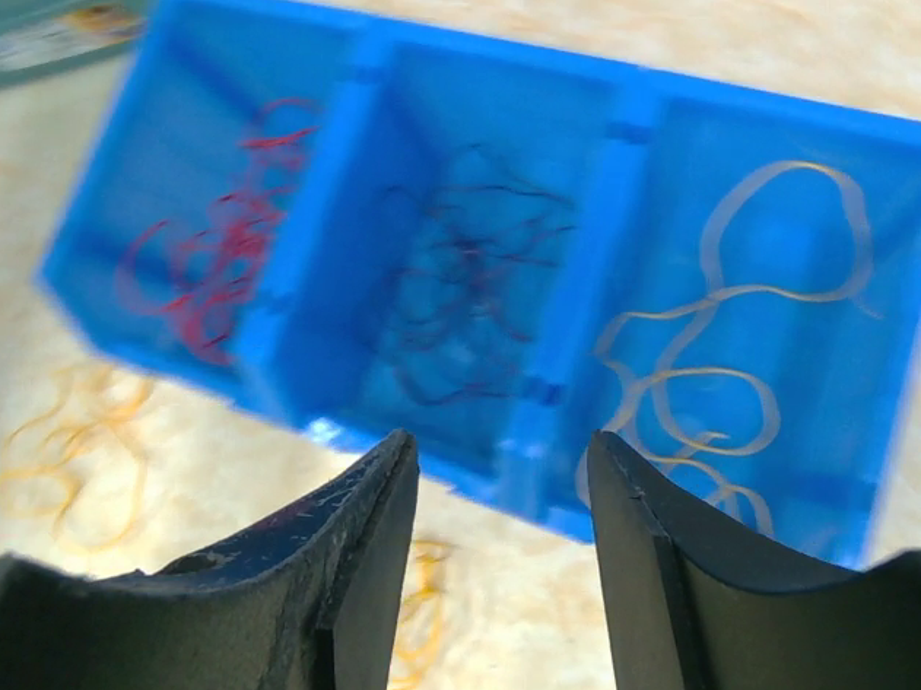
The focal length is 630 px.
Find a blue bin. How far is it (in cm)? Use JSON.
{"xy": [518, 175], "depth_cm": 43.0}
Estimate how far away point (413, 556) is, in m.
0.41
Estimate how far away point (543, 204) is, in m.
0.43
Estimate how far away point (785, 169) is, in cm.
33.9
